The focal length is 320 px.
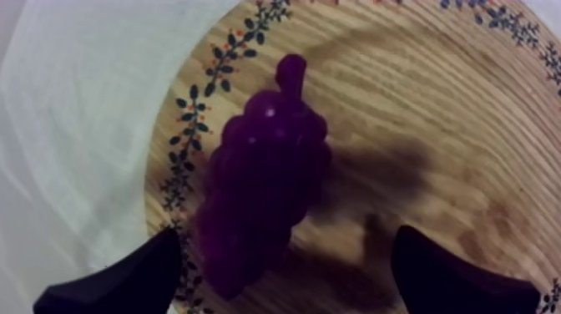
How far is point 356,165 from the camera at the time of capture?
0.189 metres

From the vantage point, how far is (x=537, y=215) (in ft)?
0.542

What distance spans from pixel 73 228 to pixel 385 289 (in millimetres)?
261

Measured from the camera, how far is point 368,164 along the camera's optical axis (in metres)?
0.187

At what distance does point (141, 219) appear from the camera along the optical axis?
0.225m

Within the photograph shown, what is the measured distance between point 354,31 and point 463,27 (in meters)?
0.071

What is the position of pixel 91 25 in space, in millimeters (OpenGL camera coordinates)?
(-159, 113, -221)

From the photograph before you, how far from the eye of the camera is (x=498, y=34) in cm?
16.0

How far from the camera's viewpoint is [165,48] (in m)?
0.209

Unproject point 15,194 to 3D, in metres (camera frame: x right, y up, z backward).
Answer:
(-0.286, -0.038, -0.260)

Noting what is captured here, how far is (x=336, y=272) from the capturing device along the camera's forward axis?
0.648 feet

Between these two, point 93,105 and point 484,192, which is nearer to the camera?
point 484,192

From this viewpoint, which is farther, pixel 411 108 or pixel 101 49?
pixel 101 49

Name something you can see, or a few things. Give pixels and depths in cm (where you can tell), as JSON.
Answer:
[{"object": "board", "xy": [433, 125], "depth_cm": 17.7}, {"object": "grapes", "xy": [263, 179]}]

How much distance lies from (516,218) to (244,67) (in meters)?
0.204

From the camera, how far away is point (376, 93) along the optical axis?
0.182m

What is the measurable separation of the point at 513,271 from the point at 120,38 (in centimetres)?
33.7
